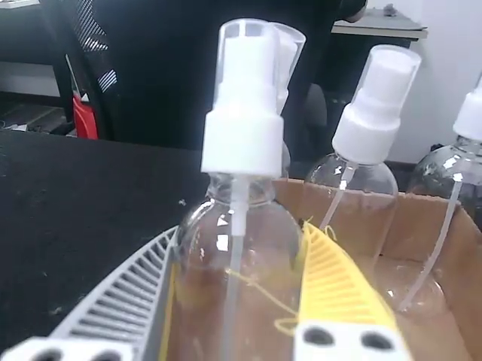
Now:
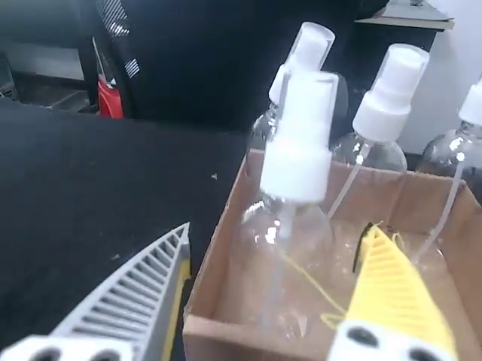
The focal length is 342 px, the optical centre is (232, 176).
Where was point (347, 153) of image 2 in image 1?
[328, 178]
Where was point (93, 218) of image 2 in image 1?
[38, 256]
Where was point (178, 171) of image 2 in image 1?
[143, 196]
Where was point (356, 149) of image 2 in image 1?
[338, 172]
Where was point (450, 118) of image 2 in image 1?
[428, 126]
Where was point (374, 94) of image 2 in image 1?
[356, 107]
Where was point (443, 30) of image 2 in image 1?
[417, 39]
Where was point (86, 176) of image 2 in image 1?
[35, 205]
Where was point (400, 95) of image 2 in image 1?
[387, 107]
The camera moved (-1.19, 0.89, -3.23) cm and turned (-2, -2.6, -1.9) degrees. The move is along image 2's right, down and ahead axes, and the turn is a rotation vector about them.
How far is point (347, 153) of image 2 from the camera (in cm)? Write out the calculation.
Same point in image 1: (328, 178)
Lens distortion: small
Without the rotation = (328, 178) rotated by (2, 2.6, 1.9) degrees = (345, 169)
Disparity in y = 169 - 153 = 16 px
Pixels from centre = 169 - 176 = -7 px
Depth = (focal length × move down - pixels from centre × move ahead) / disparity = (342 × 0.89 - (-7) × (-3.23)) / 16 = (304.38 - 22.61) / 16 = 281.77 / 16 = 17.6 cm
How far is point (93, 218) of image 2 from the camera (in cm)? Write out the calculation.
Same point in image 1: (38, 256)
Lens distortion: small
Without the rotation = (38, 256) rotated by (2, 2.6, 1.9) degrees = (57, 236)
Disparity in x = 57 - 93 = -36 px
Pixels from centre = 57 - 232 = -175 px
Depth = (focal length × move right - pixels from centre × move ahead) / disparity = (342 × (-1.19) - (-175) × (-3.23)) / (-36) = (-406.98 - 565.25) / (-36) = -972.23 / (-36) = 27.0 cm
